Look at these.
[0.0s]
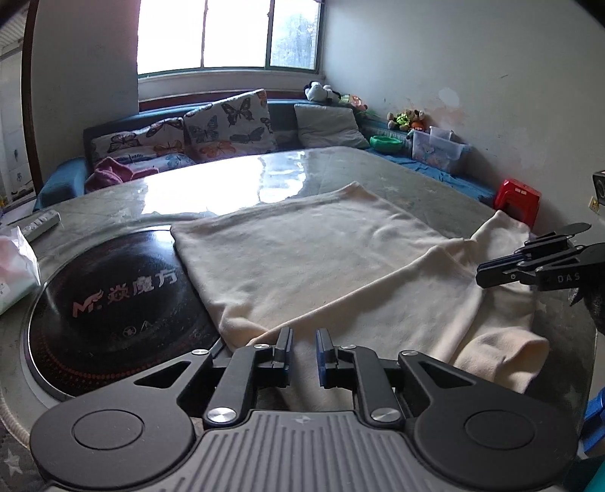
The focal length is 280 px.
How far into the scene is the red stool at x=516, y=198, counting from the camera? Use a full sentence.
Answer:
The camera depth at the red stool at x=516, y=198 is 1.35 meters.
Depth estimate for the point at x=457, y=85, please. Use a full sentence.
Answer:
Looking through the camera, the point at x=457, y=85 is about 1.60 meters away.
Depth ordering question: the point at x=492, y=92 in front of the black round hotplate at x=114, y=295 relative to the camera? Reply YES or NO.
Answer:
NO.
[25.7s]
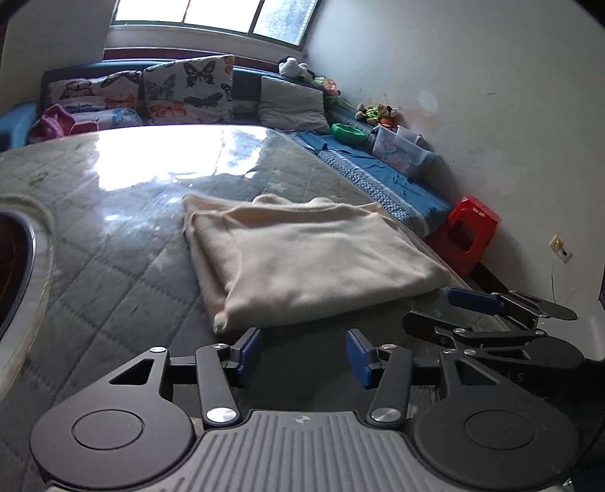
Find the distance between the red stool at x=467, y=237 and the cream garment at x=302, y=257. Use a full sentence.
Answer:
A string stretched from the red stool at x=467, y=237 to the cream garment at x=302, y=257 would measure 1.64 meters.
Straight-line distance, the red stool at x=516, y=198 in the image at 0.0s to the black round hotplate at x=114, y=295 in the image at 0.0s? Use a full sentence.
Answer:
The vector from the red stool at x=516, y=198 in the image at 0.0s to the black round hotplate at x=114, y=295 in the image at 0.0s has a length of 1.93 meters.
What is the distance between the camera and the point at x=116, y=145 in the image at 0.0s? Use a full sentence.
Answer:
Looking through the camera, the point at x=116, y=145 in the image at 0.0s is about 1.23 meters away.
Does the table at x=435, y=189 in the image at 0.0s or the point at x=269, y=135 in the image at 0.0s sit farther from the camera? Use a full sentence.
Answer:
As for the table at x=435, y=189 in the image at 0.0s and the point at x=269, y=135 in the image at 0.0s, the farther away is the point at x=269, y=135 in the image at 0.0s.
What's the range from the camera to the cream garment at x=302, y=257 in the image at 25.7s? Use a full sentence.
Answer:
Seen from the camera, the cream garment at x=302, y=257 in the image at 25.7s lies at a depth of 0.25 meters.
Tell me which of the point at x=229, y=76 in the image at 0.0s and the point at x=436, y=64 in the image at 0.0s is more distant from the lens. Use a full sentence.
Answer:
Of the two, the point at x=229, y=76 in the image at 0.0s and the point at x=436, y=64 in the image at 0.0s, the farther is the point at x=229, y=76 in the image at 0.0s.
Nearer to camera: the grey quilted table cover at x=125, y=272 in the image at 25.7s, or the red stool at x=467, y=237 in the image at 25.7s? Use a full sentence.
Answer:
In the comparison between the grey quilted table cover at x=125, y=272 in the image at 25.7s and the red stool at x=467, y=237 in the image at 25.7s, the closer to the camera is the grey quilted table cover.
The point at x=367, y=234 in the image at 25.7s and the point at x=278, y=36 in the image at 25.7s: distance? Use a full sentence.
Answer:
The point at x=367, y=234 in the image at 25.7s and the point at x=278, y=36 in the image at 25.7s are 2.98 meters apart.
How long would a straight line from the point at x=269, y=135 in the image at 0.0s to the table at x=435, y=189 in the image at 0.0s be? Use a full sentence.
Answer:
The 3D distance between the point at x=269, y=135 in the image at 0.0s and the table at x=435, y=189 in the image at 0.0s comes to 1.59 meters.
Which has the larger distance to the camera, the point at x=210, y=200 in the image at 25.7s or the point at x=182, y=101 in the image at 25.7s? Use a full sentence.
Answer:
Between the point at x=210, y=200 in the image at 25.7s and the point at x=182, y=101 in the image at 25.7s, the more distant from the lens is the point at x=182, y=101 in the image at 25.7s.
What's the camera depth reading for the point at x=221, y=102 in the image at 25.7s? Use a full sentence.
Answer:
Along the camera's viewing axis, the point at x=221, y=102 in the image at 25.7s is 1.54 meters out.
